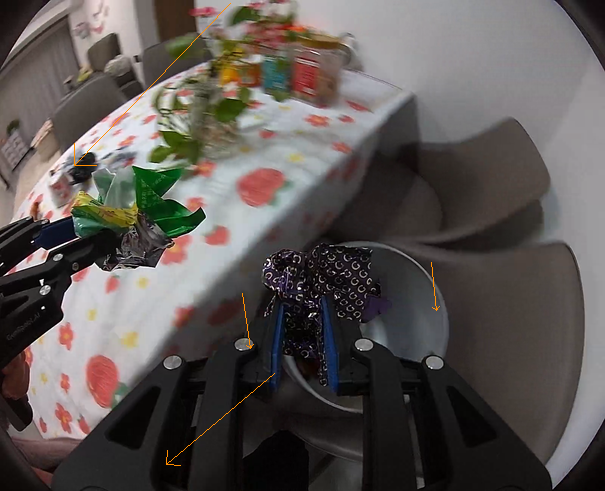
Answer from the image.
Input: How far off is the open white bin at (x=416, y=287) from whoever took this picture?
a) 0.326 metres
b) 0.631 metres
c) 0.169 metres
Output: a)
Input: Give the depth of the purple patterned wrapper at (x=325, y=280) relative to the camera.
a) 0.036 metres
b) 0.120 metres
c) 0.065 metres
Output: b)
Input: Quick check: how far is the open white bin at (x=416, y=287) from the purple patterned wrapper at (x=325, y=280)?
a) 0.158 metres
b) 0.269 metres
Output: b)
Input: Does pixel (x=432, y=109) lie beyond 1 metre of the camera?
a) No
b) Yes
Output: a)
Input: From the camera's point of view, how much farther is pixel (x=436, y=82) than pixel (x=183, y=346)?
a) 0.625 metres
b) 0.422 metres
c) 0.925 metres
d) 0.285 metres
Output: d)
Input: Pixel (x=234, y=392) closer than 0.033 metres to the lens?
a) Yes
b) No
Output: b)
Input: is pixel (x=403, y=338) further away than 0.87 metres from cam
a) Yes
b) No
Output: b)
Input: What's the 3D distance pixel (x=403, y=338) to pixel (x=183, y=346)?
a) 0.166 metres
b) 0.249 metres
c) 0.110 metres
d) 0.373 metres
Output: d)
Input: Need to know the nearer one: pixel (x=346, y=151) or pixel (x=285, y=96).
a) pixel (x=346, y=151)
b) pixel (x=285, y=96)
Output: b)
